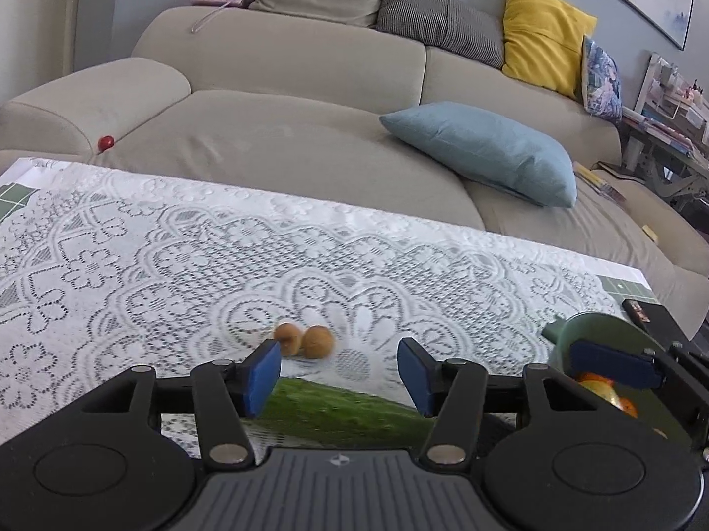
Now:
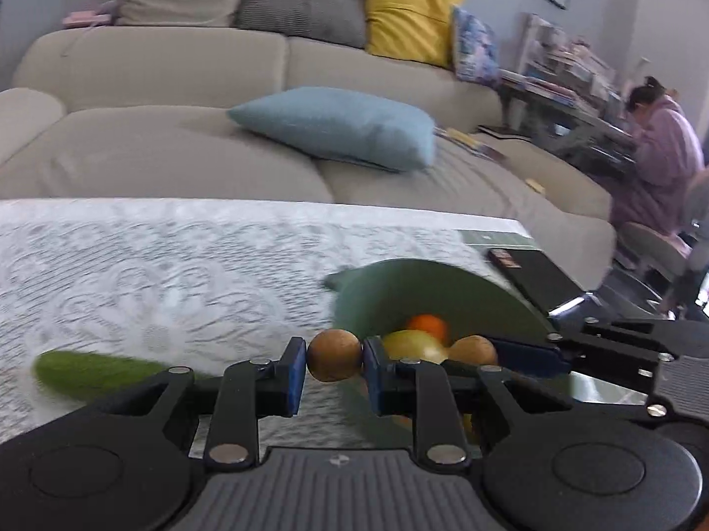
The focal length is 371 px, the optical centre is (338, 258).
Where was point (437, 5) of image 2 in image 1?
[570, 33]
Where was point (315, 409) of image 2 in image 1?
hidden
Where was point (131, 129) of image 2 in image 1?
[275, 119]
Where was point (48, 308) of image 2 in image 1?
[216, 311]
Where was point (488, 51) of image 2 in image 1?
[614, 87]
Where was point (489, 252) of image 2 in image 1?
[625, 303]
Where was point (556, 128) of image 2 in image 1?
[665, 172]
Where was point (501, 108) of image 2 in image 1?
[620, 146]
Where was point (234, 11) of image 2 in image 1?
[374, 12]
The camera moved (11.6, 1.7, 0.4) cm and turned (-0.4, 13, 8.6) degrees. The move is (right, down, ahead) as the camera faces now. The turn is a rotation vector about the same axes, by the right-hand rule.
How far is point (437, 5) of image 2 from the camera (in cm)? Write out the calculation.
In image 1: (570, 33)
Lens distortion: too large to triangulate
Estimated depth: about 119.3 cm
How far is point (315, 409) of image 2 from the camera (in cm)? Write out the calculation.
In image 1: hidden, so can't triangulate
Estimated depth: about 27.2 cm
